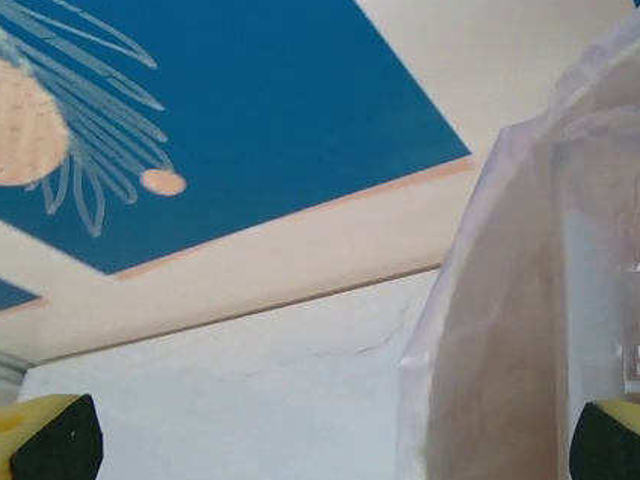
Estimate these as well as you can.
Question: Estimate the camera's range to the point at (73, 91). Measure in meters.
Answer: 0.395 m

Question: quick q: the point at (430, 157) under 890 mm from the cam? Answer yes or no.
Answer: yes

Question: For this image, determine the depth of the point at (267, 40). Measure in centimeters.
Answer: 34.2 cm

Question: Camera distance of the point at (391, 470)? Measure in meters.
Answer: 0.483 m

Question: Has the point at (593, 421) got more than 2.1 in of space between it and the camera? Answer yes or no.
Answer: yes

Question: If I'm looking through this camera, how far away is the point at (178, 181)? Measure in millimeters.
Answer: 476 mm

